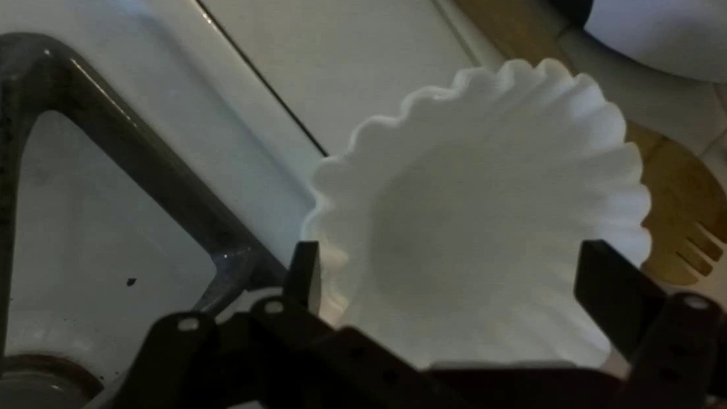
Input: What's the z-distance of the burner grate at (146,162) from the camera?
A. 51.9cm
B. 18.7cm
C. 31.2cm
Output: B.
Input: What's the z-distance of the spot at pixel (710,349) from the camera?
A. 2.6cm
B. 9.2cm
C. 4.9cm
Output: B.
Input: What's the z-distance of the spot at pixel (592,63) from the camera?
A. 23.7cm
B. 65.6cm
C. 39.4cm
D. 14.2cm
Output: A.
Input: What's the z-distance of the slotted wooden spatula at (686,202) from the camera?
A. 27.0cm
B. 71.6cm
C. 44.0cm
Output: A.
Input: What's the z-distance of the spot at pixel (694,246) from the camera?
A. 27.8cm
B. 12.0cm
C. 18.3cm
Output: A.
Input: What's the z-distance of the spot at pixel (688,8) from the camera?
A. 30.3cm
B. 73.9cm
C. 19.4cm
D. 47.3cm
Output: C.
